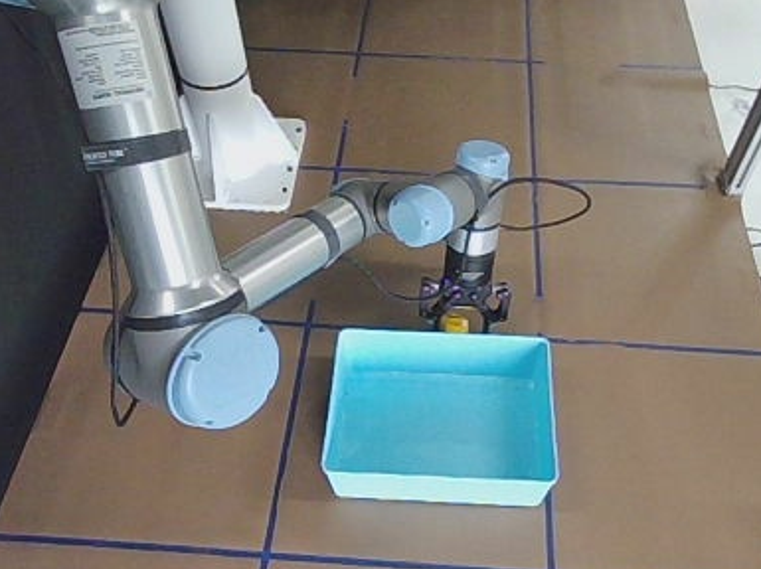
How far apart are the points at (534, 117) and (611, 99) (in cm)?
19.1
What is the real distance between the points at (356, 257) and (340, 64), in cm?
61.4
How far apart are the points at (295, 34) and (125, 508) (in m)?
1.23
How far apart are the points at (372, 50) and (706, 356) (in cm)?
104.9
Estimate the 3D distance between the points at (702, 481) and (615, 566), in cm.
19.8
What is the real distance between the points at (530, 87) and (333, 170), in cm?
51.3
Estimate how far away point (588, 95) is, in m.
1.62
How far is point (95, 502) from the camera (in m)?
1.07
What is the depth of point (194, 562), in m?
1.02
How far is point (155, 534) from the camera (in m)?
1.04
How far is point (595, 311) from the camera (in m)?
1.28
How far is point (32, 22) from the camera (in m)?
0.61
